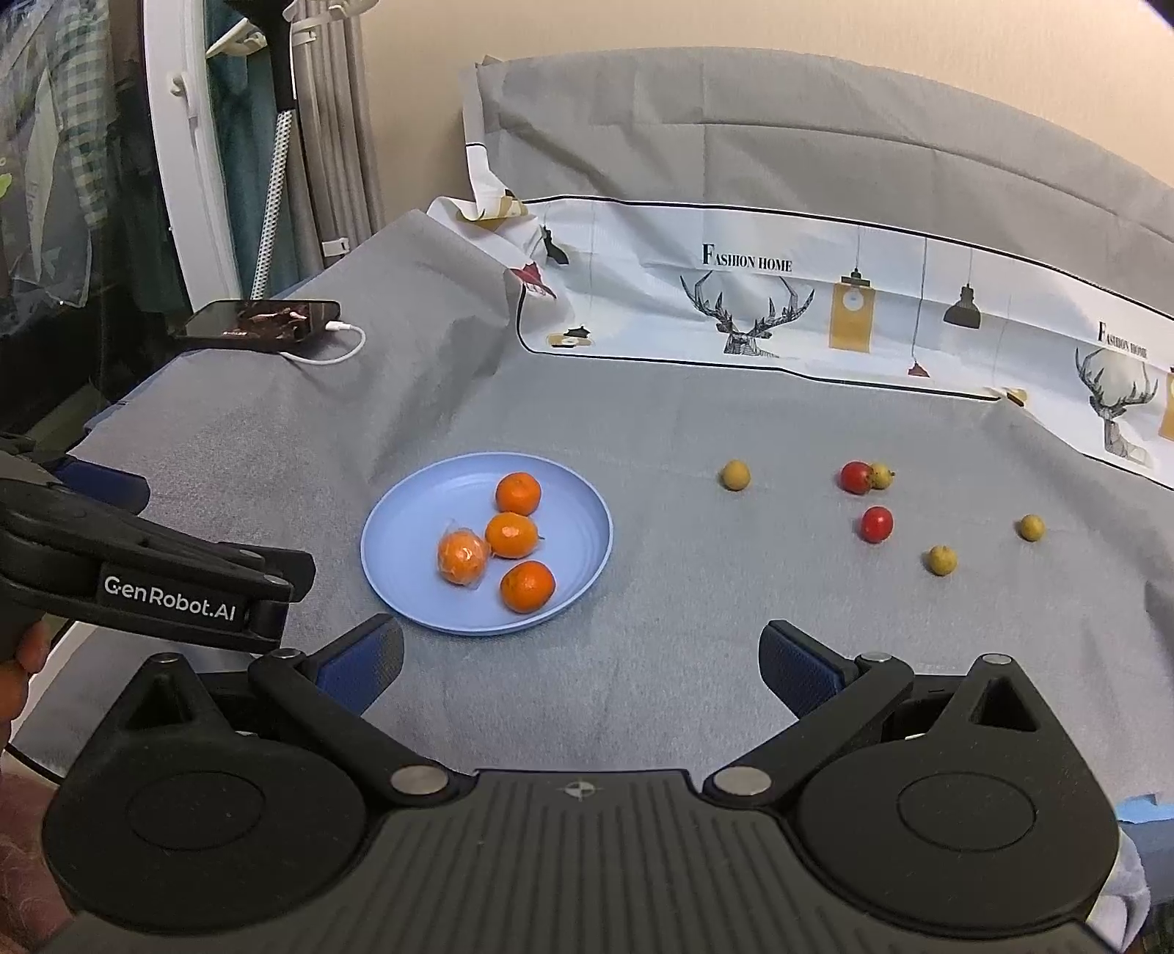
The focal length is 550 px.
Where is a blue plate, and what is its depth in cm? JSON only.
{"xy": [446, 494], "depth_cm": 47.8}
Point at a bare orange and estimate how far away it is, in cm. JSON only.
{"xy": [527, 584], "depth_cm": 37.5}
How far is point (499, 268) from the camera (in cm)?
59.3
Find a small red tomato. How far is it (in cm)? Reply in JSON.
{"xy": [878, 521], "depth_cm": 43.1}
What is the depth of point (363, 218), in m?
0.998
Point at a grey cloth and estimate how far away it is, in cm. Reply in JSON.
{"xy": [263, 448], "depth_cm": 36.5}
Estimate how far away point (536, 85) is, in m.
0.662
